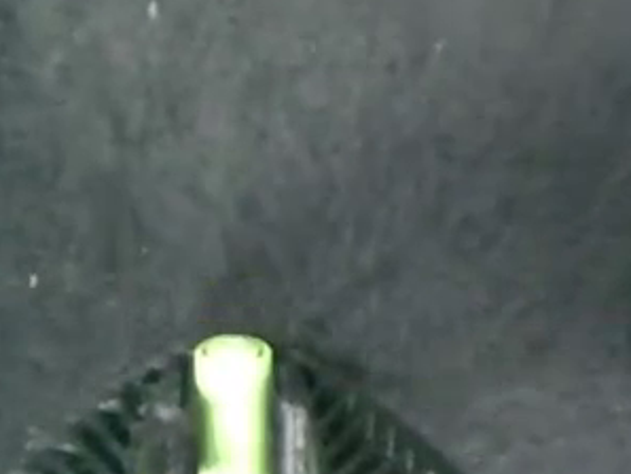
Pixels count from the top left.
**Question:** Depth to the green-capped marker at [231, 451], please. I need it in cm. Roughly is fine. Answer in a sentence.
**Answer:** The picture puts the green-capped marker at [231, 451] at a depth of 12 centimetres.

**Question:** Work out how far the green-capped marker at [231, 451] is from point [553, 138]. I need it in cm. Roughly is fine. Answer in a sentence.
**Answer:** From the green-capped marker at [231, 451] to point [553, 138] it is 6 centimetres.

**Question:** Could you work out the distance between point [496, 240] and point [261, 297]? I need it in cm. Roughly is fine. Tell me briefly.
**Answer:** Between point [496, 240] and point [261, 297], the distance is 3 centimetres.

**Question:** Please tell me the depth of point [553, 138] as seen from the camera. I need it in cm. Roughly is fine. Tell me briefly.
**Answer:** Point [553, 138] is at a depth of 11 centimetres.

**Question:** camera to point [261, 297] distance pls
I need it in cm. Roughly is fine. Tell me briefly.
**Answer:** Point [261, 297] sits 13 centimetres from the camera.

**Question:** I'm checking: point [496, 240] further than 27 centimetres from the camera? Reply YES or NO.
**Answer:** NO

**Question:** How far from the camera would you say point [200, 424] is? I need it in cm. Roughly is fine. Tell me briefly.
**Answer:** Measured from the camera, point [200, 424] is 12 centimetres away.

